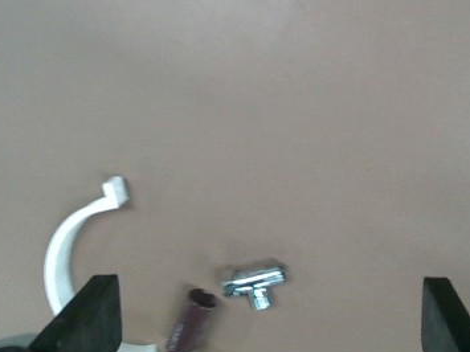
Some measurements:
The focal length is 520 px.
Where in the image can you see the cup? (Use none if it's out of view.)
none
